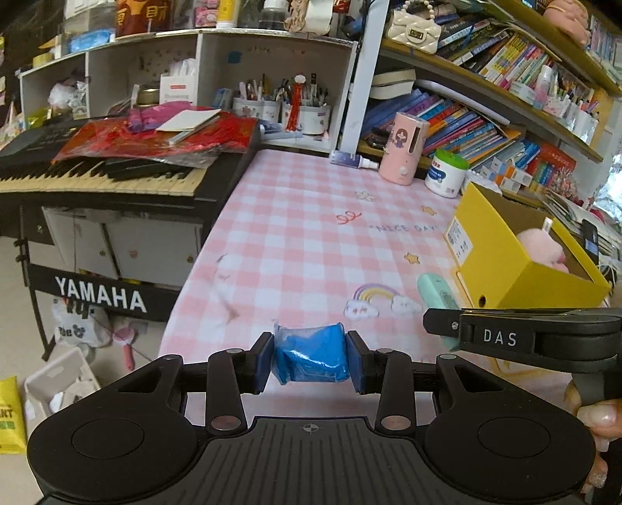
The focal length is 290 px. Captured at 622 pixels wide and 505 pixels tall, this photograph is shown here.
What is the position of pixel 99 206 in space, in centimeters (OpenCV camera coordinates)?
(-40.1, -11.8, 43.0)

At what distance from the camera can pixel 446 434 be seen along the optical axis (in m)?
0.053

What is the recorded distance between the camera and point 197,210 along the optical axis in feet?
1.469

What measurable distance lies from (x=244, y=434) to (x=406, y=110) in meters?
0.815

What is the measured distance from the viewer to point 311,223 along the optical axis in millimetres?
445

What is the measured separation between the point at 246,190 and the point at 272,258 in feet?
0.619

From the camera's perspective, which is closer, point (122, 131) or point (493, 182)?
point (122, 131)

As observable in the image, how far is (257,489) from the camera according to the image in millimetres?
41

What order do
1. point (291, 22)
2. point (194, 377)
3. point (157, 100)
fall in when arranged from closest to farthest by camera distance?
1. point (194, 377)
2. point (291, 22)
3. point (157, 100)

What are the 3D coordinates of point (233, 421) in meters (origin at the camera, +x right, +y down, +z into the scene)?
(-0.019, 0.037, 0.061)

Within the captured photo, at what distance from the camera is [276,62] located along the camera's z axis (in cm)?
75.4

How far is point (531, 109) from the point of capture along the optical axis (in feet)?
1.818

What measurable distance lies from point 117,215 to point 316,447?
1.086 meters

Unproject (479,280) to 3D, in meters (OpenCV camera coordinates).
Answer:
(0.235, 0.017, 0.362)

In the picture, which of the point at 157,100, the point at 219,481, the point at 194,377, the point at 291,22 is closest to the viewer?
the point at 219,481

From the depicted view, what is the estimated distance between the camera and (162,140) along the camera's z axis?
477 mm

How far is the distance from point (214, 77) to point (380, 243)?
0.701m

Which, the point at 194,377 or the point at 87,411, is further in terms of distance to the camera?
the point at 194,377

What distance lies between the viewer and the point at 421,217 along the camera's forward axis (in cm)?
53.4

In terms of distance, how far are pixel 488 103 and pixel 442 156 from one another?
12.90 inches

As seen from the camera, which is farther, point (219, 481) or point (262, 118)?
point (262, 118)

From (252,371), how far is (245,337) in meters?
0.184

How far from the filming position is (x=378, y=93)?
0.612 m
